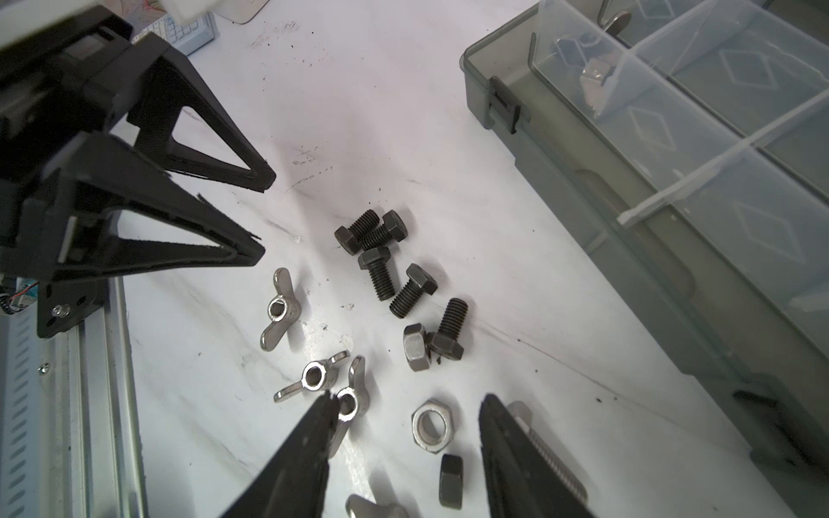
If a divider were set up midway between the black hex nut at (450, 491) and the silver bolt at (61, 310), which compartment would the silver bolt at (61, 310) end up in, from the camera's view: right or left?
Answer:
Left.
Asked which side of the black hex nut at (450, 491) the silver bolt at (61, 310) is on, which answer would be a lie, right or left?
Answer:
Right.
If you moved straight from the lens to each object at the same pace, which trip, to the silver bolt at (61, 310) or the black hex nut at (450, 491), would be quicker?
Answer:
The black hex nut.
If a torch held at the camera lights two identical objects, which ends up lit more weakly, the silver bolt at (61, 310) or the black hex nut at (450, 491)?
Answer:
The silver bolt.
